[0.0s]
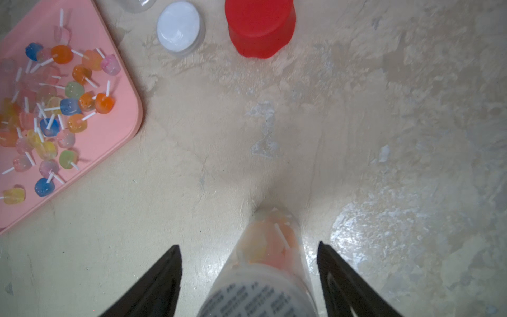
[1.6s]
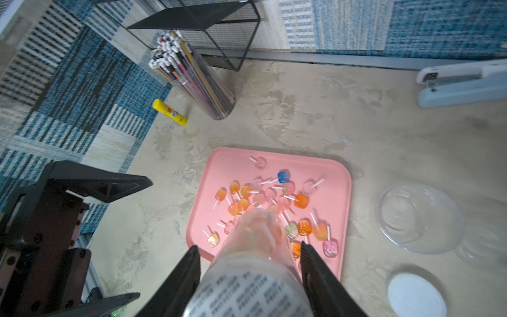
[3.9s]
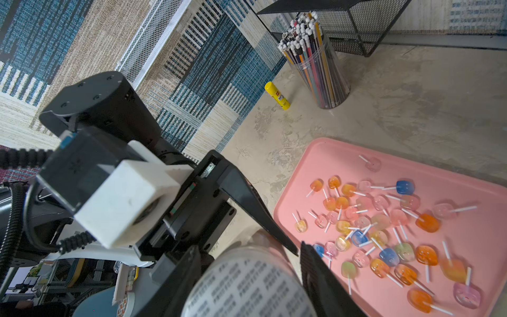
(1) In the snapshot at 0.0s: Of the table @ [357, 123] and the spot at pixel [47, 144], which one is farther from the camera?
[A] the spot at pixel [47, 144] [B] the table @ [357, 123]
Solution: [A]
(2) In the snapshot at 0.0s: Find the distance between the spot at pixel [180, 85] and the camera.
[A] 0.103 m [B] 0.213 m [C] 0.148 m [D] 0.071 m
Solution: [B]
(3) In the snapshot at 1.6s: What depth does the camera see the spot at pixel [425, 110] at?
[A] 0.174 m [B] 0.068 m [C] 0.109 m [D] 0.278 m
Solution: [D]
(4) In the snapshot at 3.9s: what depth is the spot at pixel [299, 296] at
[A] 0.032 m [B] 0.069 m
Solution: [B]
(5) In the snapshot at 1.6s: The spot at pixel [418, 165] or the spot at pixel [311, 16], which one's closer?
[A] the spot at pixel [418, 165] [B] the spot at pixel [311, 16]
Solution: [A]
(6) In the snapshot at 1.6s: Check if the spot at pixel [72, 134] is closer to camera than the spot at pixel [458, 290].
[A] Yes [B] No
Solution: [B]
